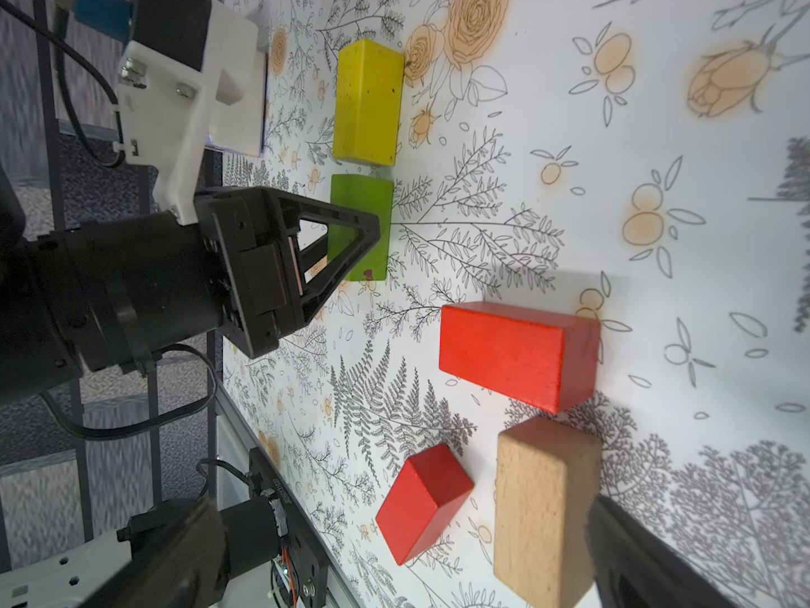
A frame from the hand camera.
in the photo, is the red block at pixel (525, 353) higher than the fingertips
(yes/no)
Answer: Yes.
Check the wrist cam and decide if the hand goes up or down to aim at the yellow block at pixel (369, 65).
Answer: Go up.
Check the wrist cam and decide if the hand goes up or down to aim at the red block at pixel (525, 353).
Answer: Go up.
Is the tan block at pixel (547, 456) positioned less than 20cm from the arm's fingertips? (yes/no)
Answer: yes
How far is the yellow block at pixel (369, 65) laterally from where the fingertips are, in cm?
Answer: About 1.9cm left, I think.
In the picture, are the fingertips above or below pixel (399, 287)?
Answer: The fingertips appear below pixel (399, 287) in the picture.
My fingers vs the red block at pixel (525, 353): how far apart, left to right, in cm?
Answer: From here, 4.6cm right.
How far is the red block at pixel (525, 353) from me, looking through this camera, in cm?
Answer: Depth: 13.9cm.
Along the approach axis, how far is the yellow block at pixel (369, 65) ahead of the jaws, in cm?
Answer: I'd say 18.4cm.
